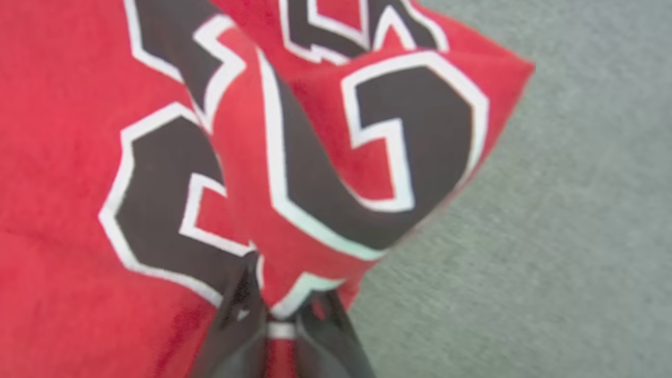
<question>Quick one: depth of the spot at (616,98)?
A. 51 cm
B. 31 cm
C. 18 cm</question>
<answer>C</answer>
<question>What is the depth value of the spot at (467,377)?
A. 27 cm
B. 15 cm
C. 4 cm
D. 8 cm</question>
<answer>B</answer>
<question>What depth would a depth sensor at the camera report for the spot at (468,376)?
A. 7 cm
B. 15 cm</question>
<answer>B</answer>
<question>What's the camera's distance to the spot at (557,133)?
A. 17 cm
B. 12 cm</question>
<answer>A</answer>
